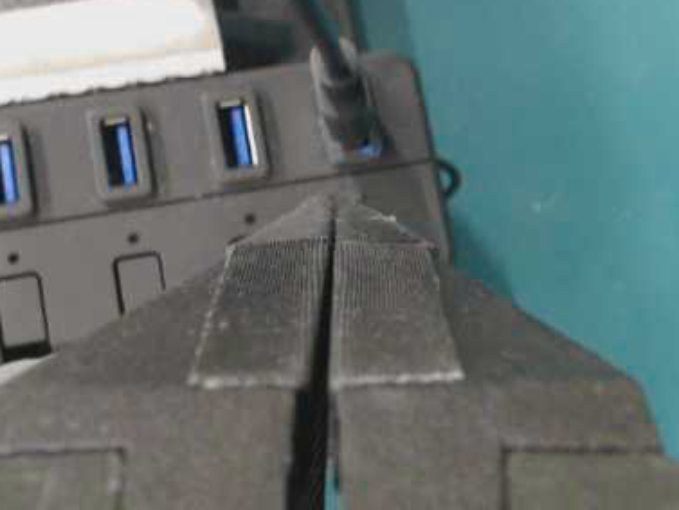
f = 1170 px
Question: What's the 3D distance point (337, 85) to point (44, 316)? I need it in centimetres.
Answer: 6.6 centimetres.

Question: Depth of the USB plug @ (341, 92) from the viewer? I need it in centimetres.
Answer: 17.7 centimetres.

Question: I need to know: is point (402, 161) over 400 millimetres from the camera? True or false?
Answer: False.

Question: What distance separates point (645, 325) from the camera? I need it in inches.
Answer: 10.3 inches.

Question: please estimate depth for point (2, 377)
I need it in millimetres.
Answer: 198 millimetres.

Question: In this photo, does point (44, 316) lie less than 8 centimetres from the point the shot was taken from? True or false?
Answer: False.

